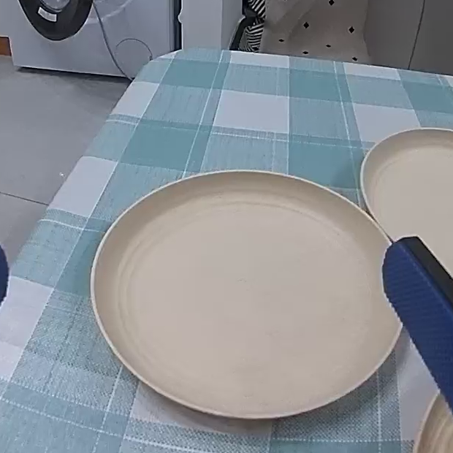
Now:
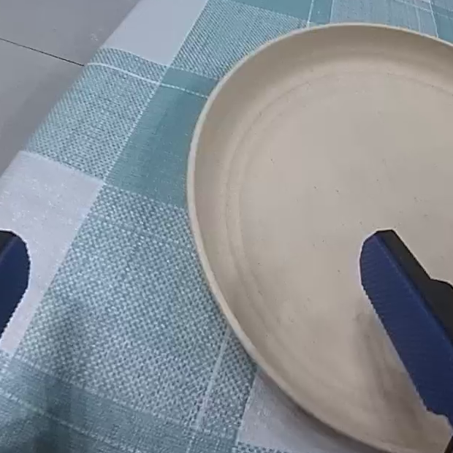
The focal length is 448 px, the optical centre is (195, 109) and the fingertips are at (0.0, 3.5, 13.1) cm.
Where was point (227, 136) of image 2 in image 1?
[118, 259]
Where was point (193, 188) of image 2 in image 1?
[94, 291]
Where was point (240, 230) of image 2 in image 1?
[128, 310]
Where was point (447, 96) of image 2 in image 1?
[280, 209]
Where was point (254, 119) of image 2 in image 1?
[136, 247]
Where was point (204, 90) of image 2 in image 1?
[110, 230]
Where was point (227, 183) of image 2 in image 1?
[119, 285]
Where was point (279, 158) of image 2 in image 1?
[152, 267]
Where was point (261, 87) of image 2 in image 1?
[139, 226]
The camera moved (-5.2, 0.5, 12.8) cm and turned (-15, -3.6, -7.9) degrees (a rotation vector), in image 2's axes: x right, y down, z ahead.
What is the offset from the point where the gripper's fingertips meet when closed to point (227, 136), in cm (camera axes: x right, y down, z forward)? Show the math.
In image 1: (118, 259)
Lens distortion: too large to triangulate
Depth by eye ≈ 16.9 cm
Right of the camera = (x - centre x) * depth / focal length = (227 - 195) * 16.9 / 448 = 1.2 cm
Down from the camera = (y - centre y) * depth / focal length = (136 - 109) * 16.9 / 448 = 1.0 cm
From the fingertips = (right, down, depth) - fingertips = (1.2, 1.0, 16.9) - (0.0, 3.5, 13.1) = (1.2, -2.5, 3.8) cm
Between the fingers? no
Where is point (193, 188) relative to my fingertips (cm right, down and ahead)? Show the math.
In image 1: (94, 291)
Lens distortion: too large to triangulate
Depth by eye ≈ 13.7 cm
Right of the camera = (x - centre x) * depth / focal length = (193 - 195) * 13.7 / 448 = -0.1 cm
Down from the camera = (y - centre y) * depth / focal length = (188 - 109) * 13.7 / 448 = 2.4 cm
From the fingertips = (right, down, depth) - fingertips = (-0.1, 2.4, 13.7) - (0.0, 3.5, 13.1) = (-0.1, -1.1, 0.6) cm
Between the fingers? maybe
